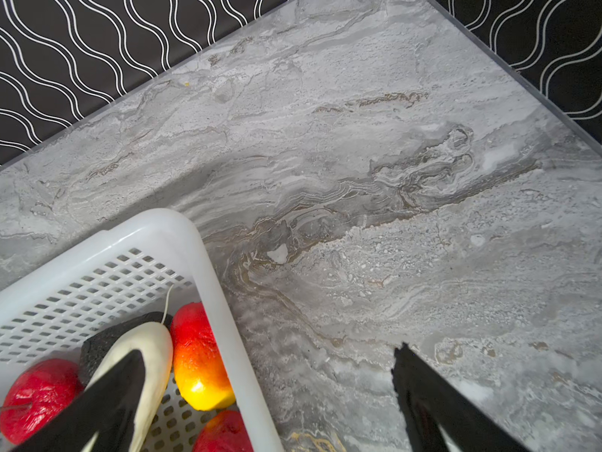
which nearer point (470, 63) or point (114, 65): point (470, 63)
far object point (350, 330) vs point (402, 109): point (402, 109)
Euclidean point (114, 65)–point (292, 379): 458 millimeters
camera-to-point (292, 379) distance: 224 millimeters
